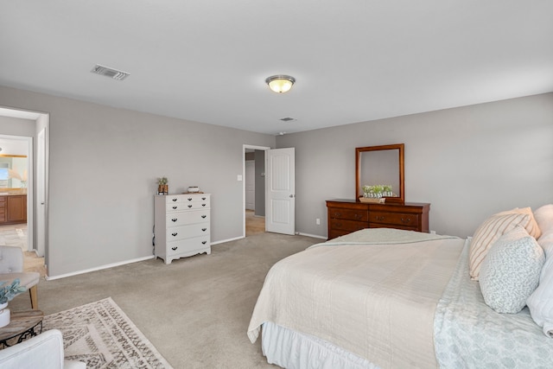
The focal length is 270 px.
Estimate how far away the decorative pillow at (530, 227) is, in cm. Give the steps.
Edge pixels: (495, 213), (537, 238)
Actual size ≈ 32.4 cm
Apparent size = sqrt((537 - 495)^2 + (238 - 213)^2) = 49 px
Distance = focal length * actual size / apparent size = 270 * 32.4 / 49 = 178.5 cm
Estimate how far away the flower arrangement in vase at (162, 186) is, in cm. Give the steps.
Edge pixels: (162, 176), (163, 194)
Actual size ≈ 29.8 cm
Apparent size = sqrt((163 - 162)^2 + (194 - 176)^2) = 18 px
Distance = focal length * actual size / apparent size = 270 * 29.8 / 18 = 447.0 cm
